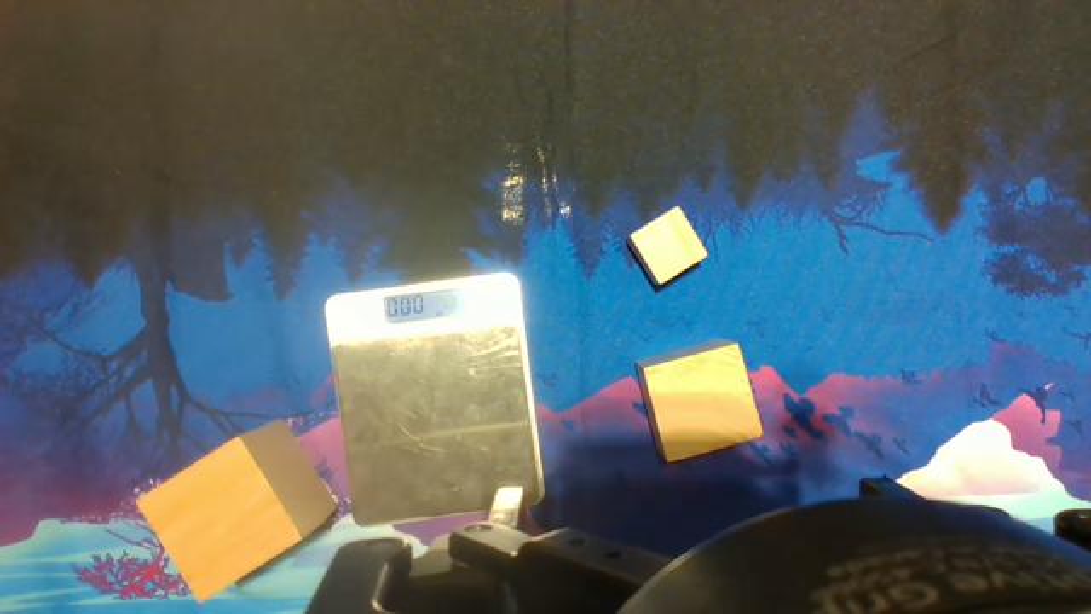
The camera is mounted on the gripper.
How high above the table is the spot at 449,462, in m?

0.015 m.

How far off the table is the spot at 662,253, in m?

0.030 m.

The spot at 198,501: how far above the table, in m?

0.057 m.

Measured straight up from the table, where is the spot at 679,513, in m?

0.000 m.

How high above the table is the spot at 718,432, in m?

0.050 m.

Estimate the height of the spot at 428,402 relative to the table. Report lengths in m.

0.015 m.

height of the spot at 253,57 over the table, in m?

0.000 m.

